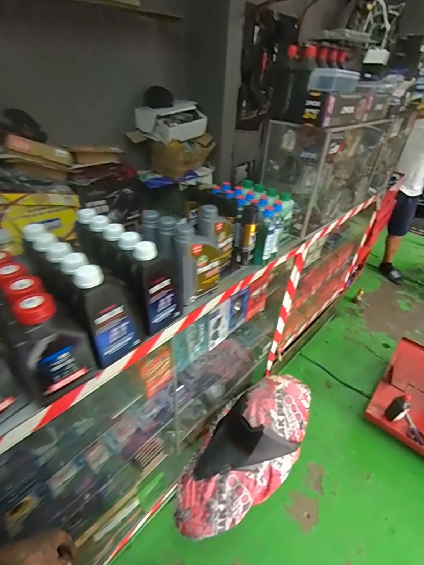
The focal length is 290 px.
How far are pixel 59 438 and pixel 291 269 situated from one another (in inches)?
38.46

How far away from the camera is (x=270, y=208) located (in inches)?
35.19

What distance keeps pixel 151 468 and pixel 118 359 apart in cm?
69.8

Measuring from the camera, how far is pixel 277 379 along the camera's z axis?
140.4 centimetres

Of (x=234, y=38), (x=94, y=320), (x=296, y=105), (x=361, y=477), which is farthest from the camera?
(x=234, y=38)

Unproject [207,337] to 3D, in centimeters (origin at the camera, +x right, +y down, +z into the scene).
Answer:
(-1.6, 17.7, 92.4)

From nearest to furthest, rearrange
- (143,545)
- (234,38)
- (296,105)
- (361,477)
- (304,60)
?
(304,60)
(296,105)
(143,545)
(361,477)
(234,38)

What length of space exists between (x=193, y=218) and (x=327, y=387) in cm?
141.5

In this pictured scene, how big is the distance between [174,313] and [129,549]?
1.083 meters

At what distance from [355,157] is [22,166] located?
153.6cm

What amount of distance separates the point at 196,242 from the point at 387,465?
157.3 cm

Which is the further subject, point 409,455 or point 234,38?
point 234,38

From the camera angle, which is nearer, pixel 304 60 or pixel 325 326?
pixel 304 60

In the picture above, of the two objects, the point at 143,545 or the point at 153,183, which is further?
the point at 153,183

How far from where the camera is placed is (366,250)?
2.089 metres

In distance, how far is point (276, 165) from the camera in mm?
1082

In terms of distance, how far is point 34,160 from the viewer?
1.474m

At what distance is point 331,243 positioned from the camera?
5.201 feet

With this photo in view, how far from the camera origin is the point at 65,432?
28.76 inches

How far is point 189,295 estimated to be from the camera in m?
0.769

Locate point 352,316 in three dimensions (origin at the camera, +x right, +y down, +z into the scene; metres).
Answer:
(1.141, 0.275, 2.334)

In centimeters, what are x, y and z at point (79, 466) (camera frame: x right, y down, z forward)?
(-38.0, 52.9, 82.7)

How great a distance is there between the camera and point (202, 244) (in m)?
0.707
